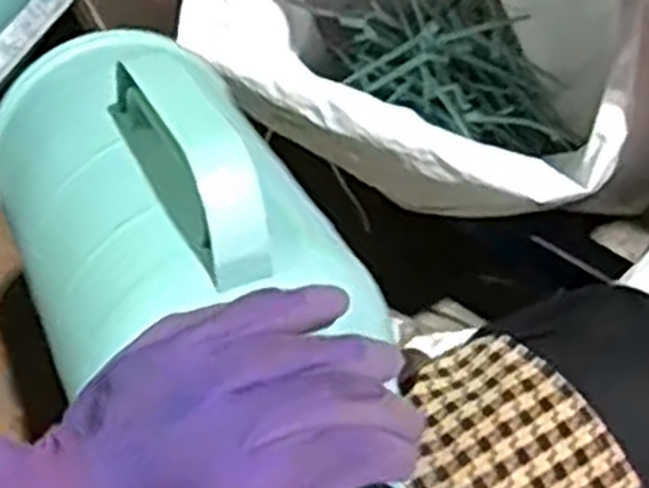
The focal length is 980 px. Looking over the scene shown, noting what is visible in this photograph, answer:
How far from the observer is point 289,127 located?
32.72 inches

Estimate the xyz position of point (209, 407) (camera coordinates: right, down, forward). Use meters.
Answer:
(-0.041, 0.058, 0.357)

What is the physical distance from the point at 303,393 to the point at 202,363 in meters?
0.039

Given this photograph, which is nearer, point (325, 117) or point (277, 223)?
point (277, 223)

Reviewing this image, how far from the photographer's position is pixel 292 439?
359mm

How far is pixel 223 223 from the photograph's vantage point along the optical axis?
39.6cm

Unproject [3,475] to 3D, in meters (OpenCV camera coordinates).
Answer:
(-0.119, 0.085, 0.373)

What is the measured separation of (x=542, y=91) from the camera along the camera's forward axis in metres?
0.977

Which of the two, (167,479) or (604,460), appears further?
(604,460)

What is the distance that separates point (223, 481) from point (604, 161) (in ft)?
1.549

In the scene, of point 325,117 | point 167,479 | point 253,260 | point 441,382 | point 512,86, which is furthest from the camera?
point 512,86

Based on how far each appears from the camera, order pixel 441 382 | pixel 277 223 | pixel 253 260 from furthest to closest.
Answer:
pixel 441 382 → pixel 277 223 → pixel 253 260

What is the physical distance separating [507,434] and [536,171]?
0.342 metres

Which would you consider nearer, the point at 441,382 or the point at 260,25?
the point at 441,382

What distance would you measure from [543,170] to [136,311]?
0.422 metres

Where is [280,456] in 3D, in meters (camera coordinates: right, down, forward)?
(-0.016, 0.075, 0.355)

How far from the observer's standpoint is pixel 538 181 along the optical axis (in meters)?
0.751

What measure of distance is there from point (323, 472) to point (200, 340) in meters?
0.067

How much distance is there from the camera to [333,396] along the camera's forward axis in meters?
0.371

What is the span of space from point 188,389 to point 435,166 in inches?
17.69

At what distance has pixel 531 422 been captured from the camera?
457 millimetres

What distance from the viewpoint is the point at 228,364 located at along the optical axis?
36.7cm

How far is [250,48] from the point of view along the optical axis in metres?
0.873
